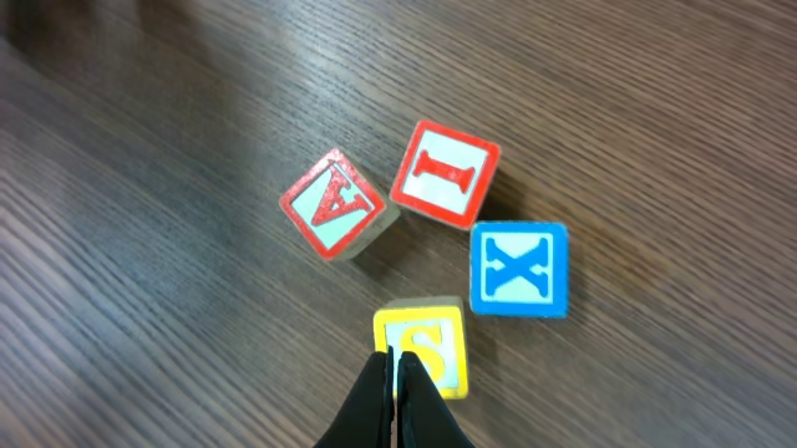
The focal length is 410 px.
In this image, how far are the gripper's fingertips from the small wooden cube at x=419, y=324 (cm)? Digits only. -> 4
